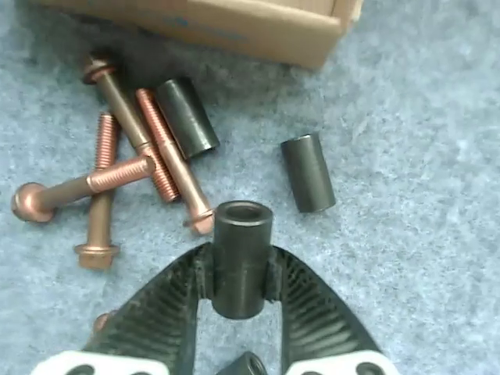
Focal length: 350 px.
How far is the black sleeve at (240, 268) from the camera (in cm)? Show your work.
Physical size ≈ 3.8 cm
Opposite edges: (238, 319), (244, 200)
Size in the image = √((244 - 238)² + (319 - 200)²) = 119 px
Depth = focal length × physical size / size in the image = 350 × 3.8 / 119 = 11.2 cm
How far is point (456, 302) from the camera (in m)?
0.171
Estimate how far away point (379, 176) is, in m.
0.166
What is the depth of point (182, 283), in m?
0.102
